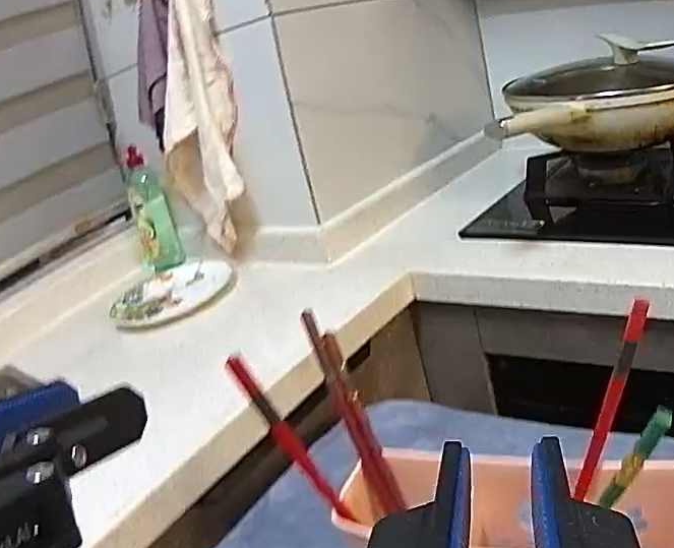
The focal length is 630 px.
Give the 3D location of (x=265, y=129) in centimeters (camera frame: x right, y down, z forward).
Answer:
(-10.6, -20.2, 88.0)

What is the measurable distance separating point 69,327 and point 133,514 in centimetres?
55.8

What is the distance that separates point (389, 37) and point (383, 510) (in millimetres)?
835

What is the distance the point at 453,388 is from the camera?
34.52 inches

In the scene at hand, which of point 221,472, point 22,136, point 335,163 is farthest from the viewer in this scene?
point 22,136

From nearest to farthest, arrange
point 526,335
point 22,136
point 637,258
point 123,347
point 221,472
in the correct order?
point 221,472 → point 637,258 → point 526,335 → point 123,347 → point 22,136

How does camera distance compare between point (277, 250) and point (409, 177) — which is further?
point (409, 177)

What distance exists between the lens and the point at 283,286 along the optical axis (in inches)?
34.80

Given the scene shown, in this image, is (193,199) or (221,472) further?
(193,199)

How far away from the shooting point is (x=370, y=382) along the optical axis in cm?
77.0

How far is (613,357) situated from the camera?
0.69m

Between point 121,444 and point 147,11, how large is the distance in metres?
0.88

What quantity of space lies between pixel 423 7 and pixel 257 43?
383 millimetres

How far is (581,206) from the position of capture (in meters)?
0.85

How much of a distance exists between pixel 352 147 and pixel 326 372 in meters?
0.64

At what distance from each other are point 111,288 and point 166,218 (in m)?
0.17

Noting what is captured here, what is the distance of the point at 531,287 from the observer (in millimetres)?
707

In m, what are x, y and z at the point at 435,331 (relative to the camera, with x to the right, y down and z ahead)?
(0.133, 0.078, 0.845)

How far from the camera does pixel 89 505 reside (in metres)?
0.53

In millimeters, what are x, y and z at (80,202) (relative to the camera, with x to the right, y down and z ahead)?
(-482, -132, 1098)

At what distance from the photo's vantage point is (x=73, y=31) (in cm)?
104.3

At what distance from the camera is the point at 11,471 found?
0.12m

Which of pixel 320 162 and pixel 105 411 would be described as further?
pixel 320 162
